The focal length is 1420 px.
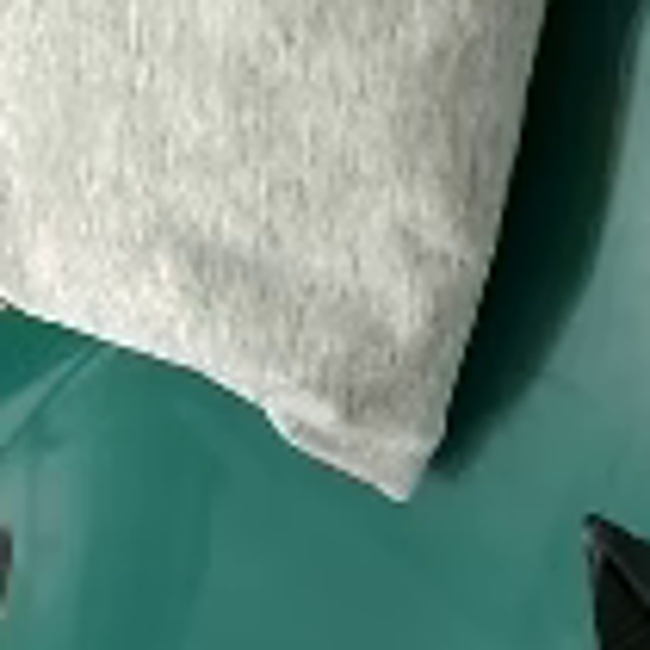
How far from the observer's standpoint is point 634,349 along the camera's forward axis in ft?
0.768

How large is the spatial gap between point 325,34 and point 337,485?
112 millimetres

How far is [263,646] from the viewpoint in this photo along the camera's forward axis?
32.6 cm

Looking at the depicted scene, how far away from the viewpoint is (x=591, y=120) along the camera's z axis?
0.225 m

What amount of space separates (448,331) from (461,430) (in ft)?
0.128

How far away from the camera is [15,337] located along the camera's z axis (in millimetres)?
348

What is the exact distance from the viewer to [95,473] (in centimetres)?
34.5

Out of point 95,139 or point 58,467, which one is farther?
point 58,467

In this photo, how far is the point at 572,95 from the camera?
22.6 centimetres

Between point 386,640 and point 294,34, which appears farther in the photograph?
point 386,640

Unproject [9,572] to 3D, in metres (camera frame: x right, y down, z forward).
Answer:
(-0.088, 0.069, 0.388)

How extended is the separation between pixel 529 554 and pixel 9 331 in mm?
149

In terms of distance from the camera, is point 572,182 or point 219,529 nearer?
point 572,182

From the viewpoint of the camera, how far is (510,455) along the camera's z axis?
25.8 centimetres

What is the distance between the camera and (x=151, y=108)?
0.232 meters

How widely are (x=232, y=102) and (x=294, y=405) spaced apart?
0.054m

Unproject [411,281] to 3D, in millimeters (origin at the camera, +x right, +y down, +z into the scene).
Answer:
(13, -7, 224)

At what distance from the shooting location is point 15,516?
376 mm

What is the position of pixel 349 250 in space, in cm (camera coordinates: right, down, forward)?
(0.4, -1.2, 22.6)

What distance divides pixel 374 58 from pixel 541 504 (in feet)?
0.306

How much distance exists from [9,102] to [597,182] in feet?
0.347
